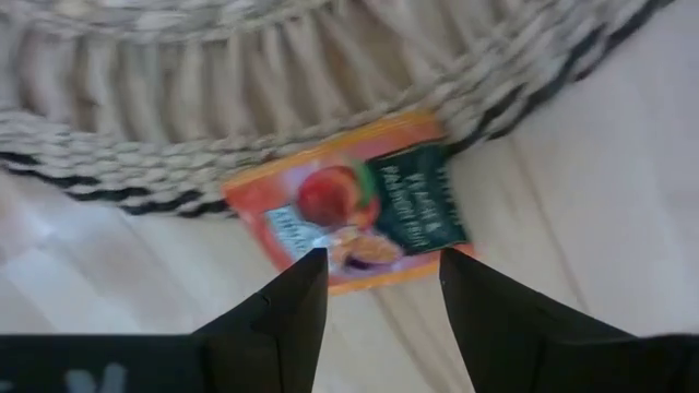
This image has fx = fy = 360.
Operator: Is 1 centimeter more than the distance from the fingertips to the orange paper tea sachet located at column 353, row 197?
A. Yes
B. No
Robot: B
